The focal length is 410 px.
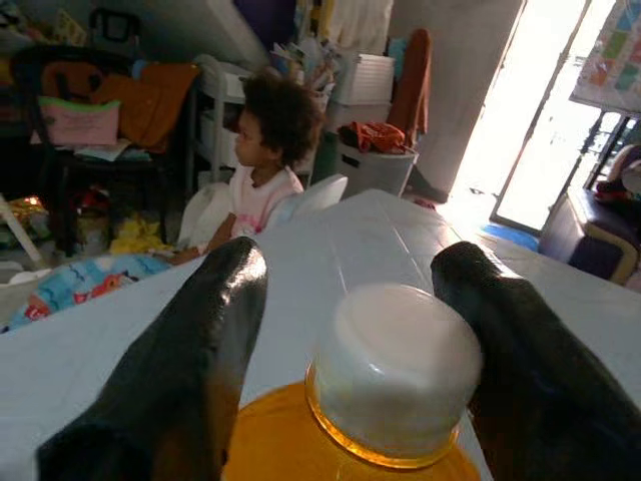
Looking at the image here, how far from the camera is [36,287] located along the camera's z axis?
3.181 feet

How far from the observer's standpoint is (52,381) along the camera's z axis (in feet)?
0.90

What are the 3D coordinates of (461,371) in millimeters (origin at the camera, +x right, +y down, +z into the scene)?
(24, 22, 67)

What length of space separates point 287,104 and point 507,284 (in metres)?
0.93

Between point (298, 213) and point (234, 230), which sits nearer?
point (298, 213)

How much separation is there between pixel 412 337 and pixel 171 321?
41 mm

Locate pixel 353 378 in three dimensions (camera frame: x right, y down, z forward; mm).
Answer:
(6, 23, 67)

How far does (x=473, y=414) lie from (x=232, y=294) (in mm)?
51

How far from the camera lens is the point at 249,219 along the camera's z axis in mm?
1087

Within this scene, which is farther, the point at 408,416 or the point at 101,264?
the point at 101,264

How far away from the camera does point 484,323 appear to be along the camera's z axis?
0.07 metres

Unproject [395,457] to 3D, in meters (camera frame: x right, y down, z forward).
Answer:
(0.013, 0.038, 0.068)

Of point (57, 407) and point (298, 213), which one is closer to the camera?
point (57, 407)

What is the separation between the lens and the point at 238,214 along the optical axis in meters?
1.13

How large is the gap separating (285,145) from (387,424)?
0.94 meters

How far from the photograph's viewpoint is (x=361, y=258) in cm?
52.0

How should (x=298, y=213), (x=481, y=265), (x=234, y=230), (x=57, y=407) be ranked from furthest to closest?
(x=234, y=230) > (x=298, y=213) > (x=57, y=407) > (x=481, y=265)

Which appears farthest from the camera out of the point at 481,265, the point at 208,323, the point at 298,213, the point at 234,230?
the point at 234,230

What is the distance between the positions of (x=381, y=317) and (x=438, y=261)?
0.03 metres

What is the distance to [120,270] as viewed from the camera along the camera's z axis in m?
1.05

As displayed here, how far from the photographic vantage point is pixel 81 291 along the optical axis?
3.323 feet

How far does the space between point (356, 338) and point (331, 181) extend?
100.7cm

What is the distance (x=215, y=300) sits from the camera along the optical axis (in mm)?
69
